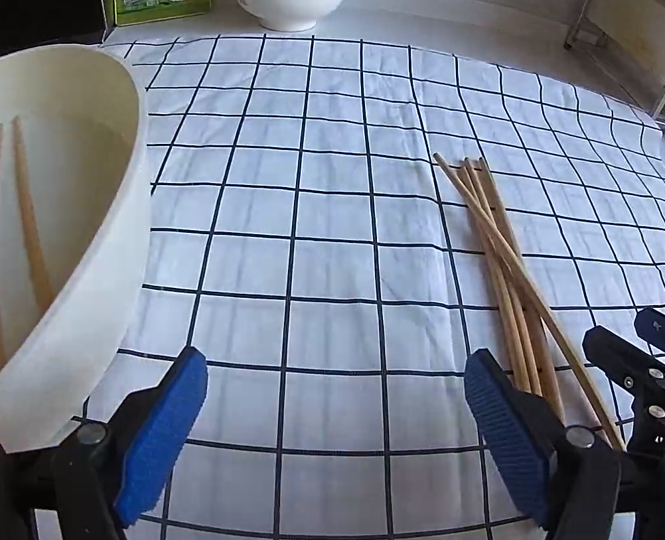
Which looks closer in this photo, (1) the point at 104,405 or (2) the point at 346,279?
(1) the point at 104,405

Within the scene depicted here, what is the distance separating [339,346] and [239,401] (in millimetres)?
54

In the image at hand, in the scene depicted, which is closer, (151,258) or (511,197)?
(151,258)

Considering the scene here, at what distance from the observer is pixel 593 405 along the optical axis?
17.8 centimetres

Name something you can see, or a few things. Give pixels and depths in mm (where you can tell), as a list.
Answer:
- white checked cloth (338, 200): 246 mm
- metal rack (636, 28): 347 mm
- large cream bowl (125, 174)

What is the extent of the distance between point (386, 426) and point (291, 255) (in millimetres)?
103

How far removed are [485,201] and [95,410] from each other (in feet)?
0.85

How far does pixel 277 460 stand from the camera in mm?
159

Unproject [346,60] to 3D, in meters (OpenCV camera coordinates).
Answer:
(0.012, -0.190, 0.336)

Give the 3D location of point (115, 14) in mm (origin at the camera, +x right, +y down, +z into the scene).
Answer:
(-271, -310, 376)

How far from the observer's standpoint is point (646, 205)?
285mm

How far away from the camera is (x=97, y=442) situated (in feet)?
0.23

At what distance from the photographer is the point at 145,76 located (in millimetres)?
309

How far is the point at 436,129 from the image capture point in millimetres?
303

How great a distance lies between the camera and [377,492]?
0.15 metres

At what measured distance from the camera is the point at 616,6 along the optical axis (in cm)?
36.8

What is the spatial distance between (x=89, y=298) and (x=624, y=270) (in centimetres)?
31.8

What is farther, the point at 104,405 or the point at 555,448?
the point at 104,405
